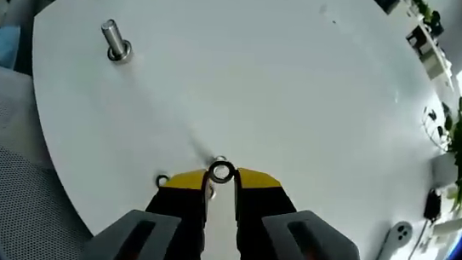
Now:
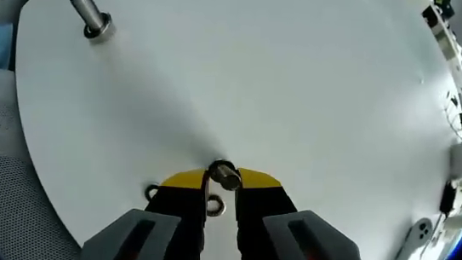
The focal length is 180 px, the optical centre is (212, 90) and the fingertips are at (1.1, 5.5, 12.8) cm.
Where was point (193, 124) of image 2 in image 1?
[197, 132]
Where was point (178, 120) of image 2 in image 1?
[184, 128]
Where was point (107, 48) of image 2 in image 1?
[126, 69]
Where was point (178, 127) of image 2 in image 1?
[183, 133]
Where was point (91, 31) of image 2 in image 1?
[114, 56]
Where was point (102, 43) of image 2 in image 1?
[122, 64]
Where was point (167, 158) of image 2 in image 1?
[174, 154]
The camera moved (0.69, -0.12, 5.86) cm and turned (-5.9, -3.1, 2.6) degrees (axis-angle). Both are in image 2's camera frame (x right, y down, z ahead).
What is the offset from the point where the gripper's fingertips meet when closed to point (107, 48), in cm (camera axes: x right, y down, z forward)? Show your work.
Match in image 1: (126, 69)
Lens distortion: too large to triangulate
Estimated depth ≈ 16.3 cm
Right of the camera ≈ -11.1 cm
Down from the camera ≈ -4.5 cm
From the fingertips = (right, down, depth) - fingertips = (-11.1, -4.5, 16.3) - (1.1, 5.5, 12.8) = (-12.2, -10.0, 3.5) cm
Between the fingers? no
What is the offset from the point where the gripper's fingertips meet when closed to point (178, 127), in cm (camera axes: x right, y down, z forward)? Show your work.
Match in image 1: (183, 133)
Lens distortion: small
Without the rotation = (183, 133) rotated by (5.9, 3.1, -2.6) degrees = (195, 115)
Shift in x = 195 - 178 = 17 px
Pixels from centre = 195 - 212 = -17 px
Depth = (focal length * move right - pixels from centre * move ahead) / shift = (180 * 0.69 - (-17) * 5.86) / 17 = (124.2 - (-99.62)) / 17 = 223.82 / 17 = 13.2 cm
Right of the camera = (x - centre x) * depth / focal length = (178 - 212) * 13.2 / 180 = -2.5 cm
Down from the camera = (y - centre y) * depth / focal length = (127 - 90) * 13.2 / 180 = 2.7 cm
From the fingertips = (right, down, depth) - fingertips = (-2.5, 2.7, 13.2) - (1.1, 5.5, 12.8) = (-3.6, -2.8, 0.4) cm
Between the fingers? no
